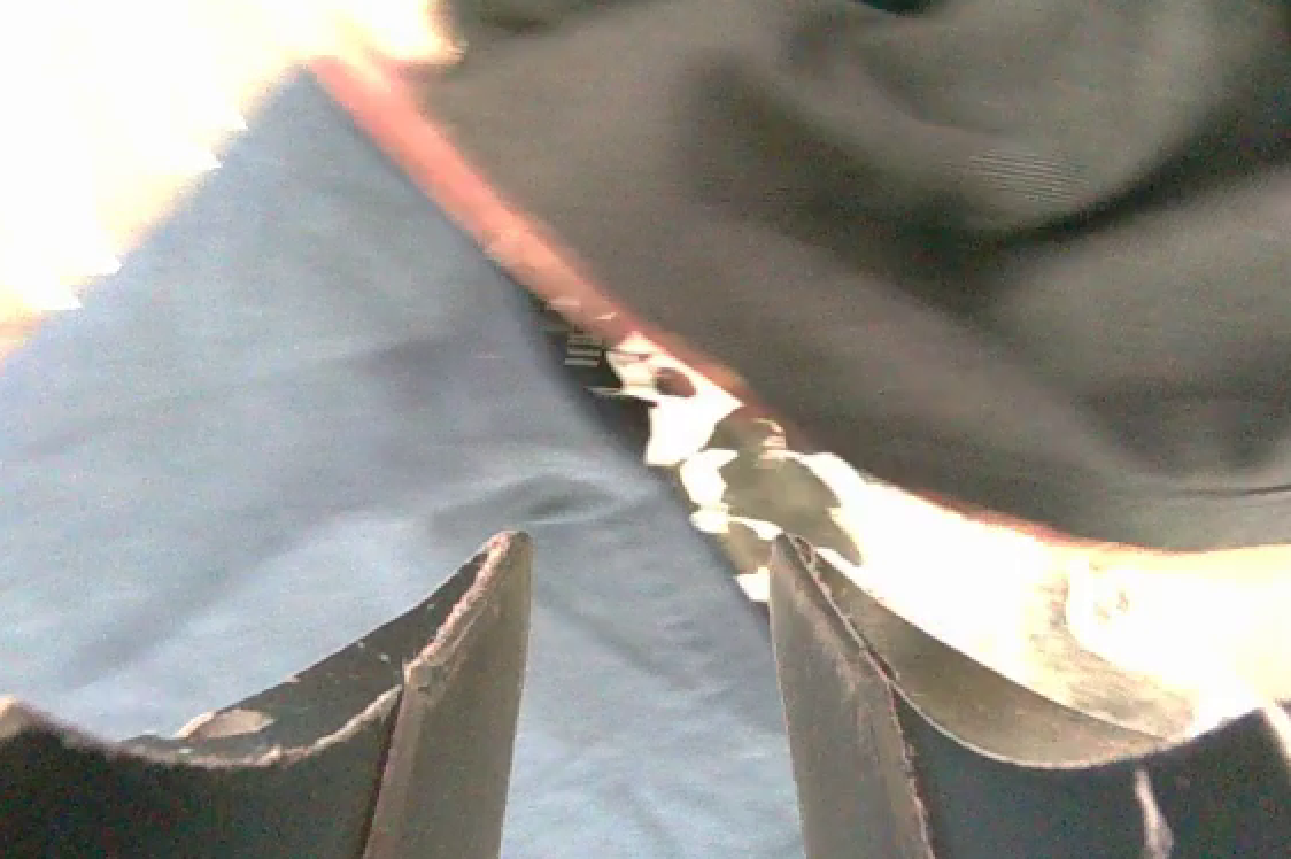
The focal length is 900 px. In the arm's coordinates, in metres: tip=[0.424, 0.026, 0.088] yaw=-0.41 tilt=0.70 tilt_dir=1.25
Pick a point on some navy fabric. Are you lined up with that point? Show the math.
Navy fabric: at (230, 465)
Where the gripper would land if lowered straight down: (675, 465)
Error right in the image: about -0.118 m
Error up in the image: about 0.000 m
Image right, in the arm's axes = (cos(yaw), sin(yaw)) = (cos(-0.41), sin(-0.41)) = (0.917, -0.399)
Image up, in the arm's axes = (-sin(yaw), cos(yaw)) = (0.399, 0.917)
Move = error right * image right + error up * image up = -0.118 * (0.917, -0.399) + 0.000 * (0.399, 0.917) = (-0.108, 0.047) m
Target = tip + move = (0.424, 0.026) + (-0.108, 0.047) = (0.316, 0.073) m
Distance to move = sqrt((-0.108)^2 + 0.047^2) = 0.118 m
Lined up (within 0.02 m)? 0.118 >= 0.02, so no
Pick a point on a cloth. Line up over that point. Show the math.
Cloth: at (998, 168)
Where the gripper would land if lowered straight down: (675, 465)
Error right in the image: about 0.062 m
Error up in the image: about 0.065 m
Image right, in the arm's axes = (cos(yaw), sin(yaw)) = (cos(-0.41), sin(-0.41)) = (0.917, -0.399)
Image up, in the arm's axes = (-sin(yaw), cos(yaw)) = (0.399, 0.917)
Move = error right * image right + error up * image up = 0.062 * (0.917, -0.399) + 0.065 * (0.399, 0.917) = (0.083, 0.035) m
Target = tip + move = (0.424, 0.026) + (0.083, 0.035) = (0.507, 0.061) m
Distance to move = sqrt(0.083^2 + 0.035^2) = 0.090 m
Lined up before moving (within 0.02 m)? 0.090 >= 0.02, so no
